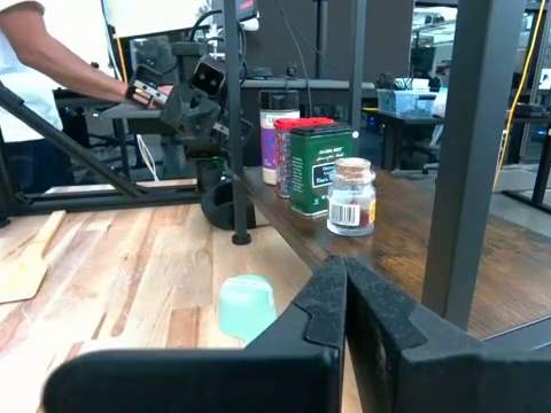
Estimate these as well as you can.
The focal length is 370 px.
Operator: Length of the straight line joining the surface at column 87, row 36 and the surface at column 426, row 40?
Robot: It comes to 3.24 metres.
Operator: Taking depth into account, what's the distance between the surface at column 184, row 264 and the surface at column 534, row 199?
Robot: My estimate is 3.31 metres.
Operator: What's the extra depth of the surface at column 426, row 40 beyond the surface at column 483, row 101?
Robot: The surface at column 426, row 40 is 3.76 metres farther back.
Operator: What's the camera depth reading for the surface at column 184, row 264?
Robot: 0.52 metres.
